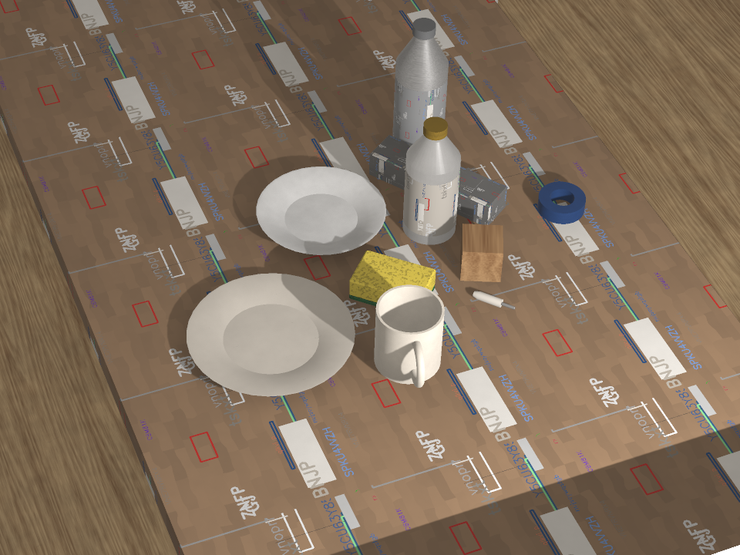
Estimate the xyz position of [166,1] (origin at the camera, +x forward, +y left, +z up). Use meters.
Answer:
(2.628, 0.303, 0.411)

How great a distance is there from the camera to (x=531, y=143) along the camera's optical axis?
2.418 meters

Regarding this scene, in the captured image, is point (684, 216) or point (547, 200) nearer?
point (547, 200)

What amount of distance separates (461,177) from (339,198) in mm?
162

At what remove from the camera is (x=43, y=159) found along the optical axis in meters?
2.372

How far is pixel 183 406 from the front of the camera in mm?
2070

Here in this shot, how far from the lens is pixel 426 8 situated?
8.633 ft

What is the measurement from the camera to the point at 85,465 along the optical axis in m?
2.910

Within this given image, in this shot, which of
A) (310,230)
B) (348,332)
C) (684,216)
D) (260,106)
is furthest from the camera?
(684,216)

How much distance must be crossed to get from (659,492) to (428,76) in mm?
633

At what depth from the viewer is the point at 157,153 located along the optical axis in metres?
2.386

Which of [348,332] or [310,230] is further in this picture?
[310,230]

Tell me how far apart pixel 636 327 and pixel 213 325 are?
51.9cm

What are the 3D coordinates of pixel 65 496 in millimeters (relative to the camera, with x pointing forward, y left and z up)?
(2864, 494, -354)

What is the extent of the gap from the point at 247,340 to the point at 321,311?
9.9 cm

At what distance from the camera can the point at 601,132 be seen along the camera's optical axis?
3538 mm

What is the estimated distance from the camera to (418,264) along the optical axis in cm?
220.0
